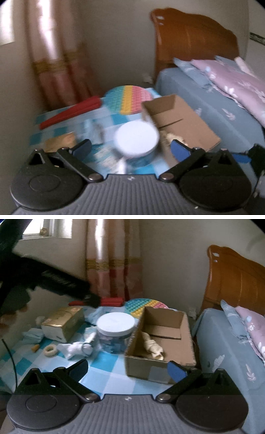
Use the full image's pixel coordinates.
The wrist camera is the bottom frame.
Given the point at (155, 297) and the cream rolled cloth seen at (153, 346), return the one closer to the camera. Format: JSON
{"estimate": "cream rolled cloth seen at (153, 346)"}
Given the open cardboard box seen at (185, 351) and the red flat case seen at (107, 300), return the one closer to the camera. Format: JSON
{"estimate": "open cardboard box"}
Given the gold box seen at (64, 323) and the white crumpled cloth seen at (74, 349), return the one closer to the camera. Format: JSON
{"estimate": "white crumpled cloth"}
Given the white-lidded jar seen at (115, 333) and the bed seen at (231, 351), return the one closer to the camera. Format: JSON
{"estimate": "white-lidded jar"}
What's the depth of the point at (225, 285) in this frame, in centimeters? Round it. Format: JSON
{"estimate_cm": 77}
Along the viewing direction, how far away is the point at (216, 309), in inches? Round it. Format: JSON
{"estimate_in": 35}
